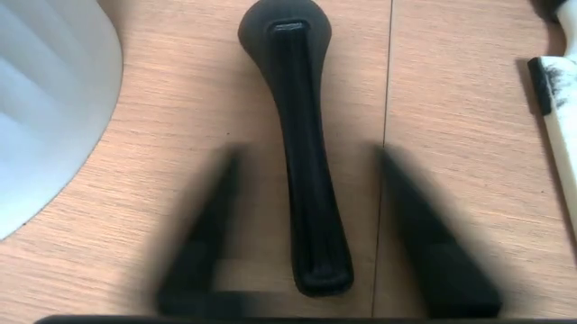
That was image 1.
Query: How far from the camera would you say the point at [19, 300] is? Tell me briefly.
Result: The point at [19, 300] has a depth from the camera of 0.134m.
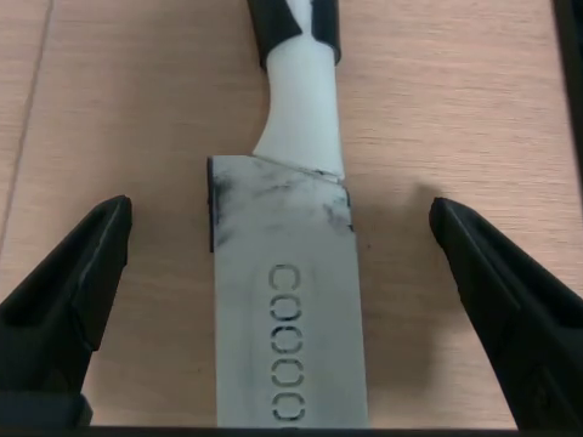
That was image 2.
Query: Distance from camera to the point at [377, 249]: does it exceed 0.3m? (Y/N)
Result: N
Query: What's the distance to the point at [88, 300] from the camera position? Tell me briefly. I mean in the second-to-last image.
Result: Relative to the camera, the point at [88, 300] sits at a depth of 0.135m.
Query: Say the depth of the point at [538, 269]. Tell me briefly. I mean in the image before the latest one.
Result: The point at [538, 269] is at a depth of 0.139m.
